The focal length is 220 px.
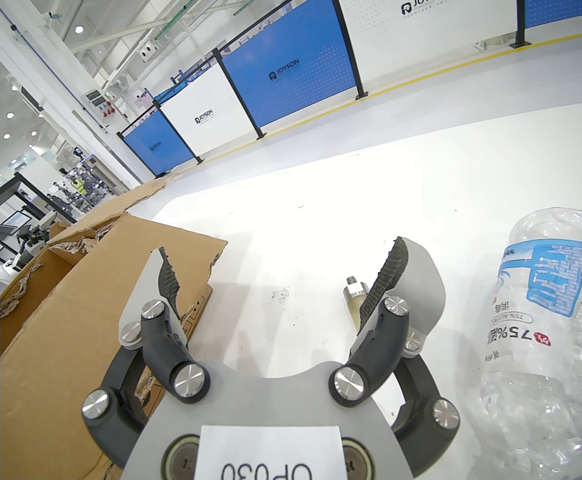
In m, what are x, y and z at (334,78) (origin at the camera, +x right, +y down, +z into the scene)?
(0.600, -1.686, 2.275)

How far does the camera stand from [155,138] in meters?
3.591

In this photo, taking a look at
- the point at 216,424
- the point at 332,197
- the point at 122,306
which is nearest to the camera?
the point at 216,424

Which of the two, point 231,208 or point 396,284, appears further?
point 231,208

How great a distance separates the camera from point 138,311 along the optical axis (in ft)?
0.280

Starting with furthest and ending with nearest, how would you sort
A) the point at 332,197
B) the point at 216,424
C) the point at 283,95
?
the point at 283,95
the point at 332,197
the point at 216,424

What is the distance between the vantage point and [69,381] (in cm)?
13.9

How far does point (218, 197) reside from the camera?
22.72 inches

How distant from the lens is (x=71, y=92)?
323.1cm

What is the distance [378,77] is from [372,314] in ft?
9.454

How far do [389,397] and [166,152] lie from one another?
4.417 m

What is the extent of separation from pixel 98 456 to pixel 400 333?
0.604 ft

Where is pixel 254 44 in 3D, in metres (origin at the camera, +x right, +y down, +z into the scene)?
(-0.257, -2.022, 2.229)

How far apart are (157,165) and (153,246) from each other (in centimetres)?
459.3

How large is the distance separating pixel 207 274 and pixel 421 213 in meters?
0.242

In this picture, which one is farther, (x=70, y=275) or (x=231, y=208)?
(x=231, y=208)

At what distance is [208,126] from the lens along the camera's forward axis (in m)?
3.155

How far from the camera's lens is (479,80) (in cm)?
148.5

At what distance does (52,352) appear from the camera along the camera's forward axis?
148mm

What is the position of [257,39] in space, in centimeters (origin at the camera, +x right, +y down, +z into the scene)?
(-22.8, -204.6, 218.4)

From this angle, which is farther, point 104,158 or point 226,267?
point 104,158

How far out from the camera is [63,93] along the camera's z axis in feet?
10.386

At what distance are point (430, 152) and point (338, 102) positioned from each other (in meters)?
2.691
